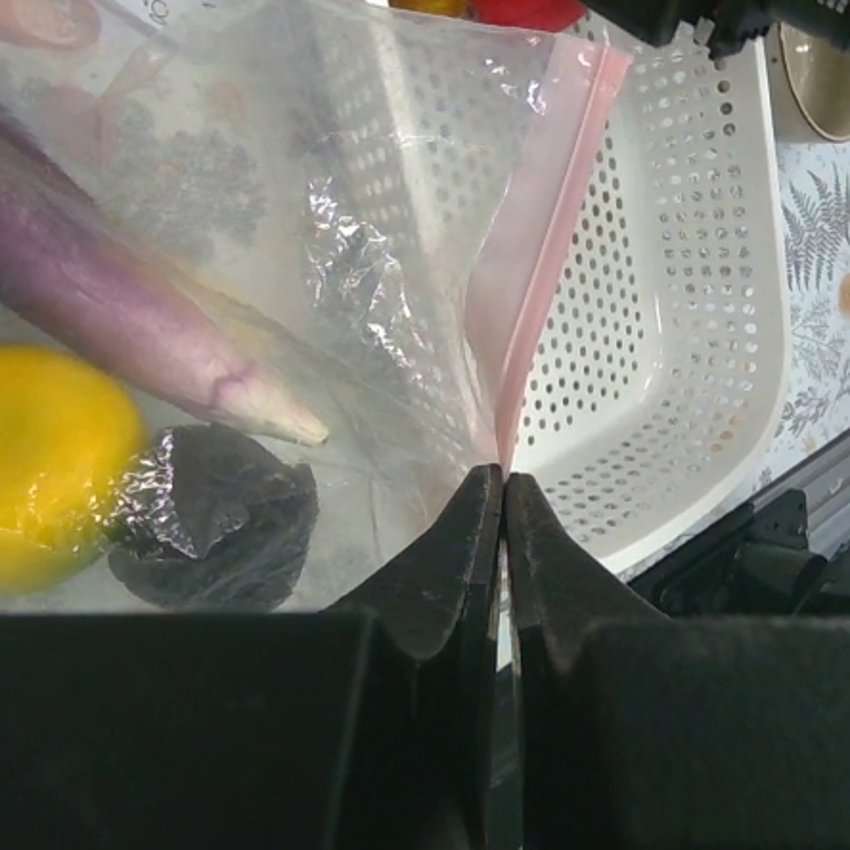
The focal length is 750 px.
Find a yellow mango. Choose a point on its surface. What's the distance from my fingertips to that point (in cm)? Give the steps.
Where the fingertips would meet: pixel (502, 488), depth ≈ 14.9 cm
Yellow mango: pixel (29, 437), depth ≈ 21.2 cm
Forward = object depth - fingertip depth = 21.2 - 14.9 = 6.3 cm
Right of the fingertips ≈ -13.6 cm
Down from the fingertips ≈ -0.7 cm
Total distance = sqrt(forward^2 + right^2 + down^2) = sqrt(6.3^2 + (-13.6)^2 + (-0.7)^2) = 15.0 cm
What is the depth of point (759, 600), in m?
0.55
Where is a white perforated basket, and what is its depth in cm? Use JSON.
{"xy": [649, 418], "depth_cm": 48.5}
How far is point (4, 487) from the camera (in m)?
0.21
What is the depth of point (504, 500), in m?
0.13
